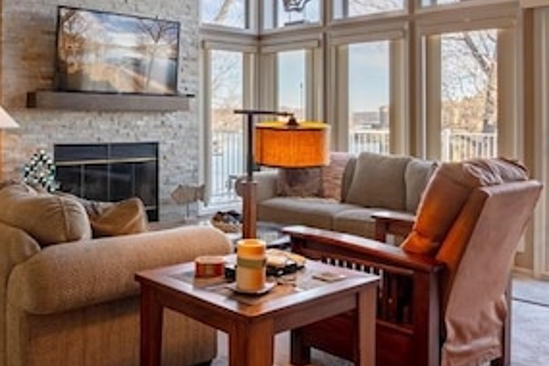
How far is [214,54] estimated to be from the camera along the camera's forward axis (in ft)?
21.6

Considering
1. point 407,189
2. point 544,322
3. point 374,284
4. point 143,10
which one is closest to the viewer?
point 374,284

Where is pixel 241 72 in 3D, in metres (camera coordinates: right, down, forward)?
(-0.37, -1.27, 6.85)

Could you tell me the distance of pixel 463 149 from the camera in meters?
5.23

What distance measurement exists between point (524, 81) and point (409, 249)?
2683mm

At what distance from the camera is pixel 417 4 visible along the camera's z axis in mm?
5357

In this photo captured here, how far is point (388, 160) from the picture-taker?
5.09 m

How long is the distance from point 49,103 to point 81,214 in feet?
9.46

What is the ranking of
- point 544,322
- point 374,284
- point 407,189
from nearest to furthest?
point 374,284
point 544,322
point 407,189

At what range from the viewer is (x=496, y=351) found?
115 inches

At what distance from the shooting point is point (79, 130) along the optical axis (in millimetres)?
5417

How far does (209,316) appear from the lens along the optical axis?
6.79 feet

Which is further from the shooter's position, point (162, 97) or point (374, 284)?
point (162, 97)

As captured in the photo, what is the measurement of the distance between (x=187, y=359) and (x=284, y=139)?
1163 mm

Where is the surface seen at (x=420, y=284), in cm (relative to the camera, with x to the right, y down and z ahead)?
(59, 40, 252)

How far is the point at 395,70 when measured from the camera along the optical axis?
5.61m

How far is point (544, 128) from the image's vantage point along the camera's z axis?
4.66 m

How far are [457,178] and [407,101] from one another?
10.2 ft

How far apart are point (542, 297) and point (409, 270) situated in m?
2.14

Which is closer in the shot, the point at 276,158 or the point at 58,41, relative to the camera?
the point at 276,158

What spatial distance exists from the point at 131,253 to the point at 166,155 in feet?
12.0

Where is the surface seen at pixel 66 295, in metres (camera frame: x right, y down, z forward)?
(-0.77, 0.41, 2.32)

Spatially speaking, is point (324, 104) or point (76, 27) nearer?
point (76, 27)
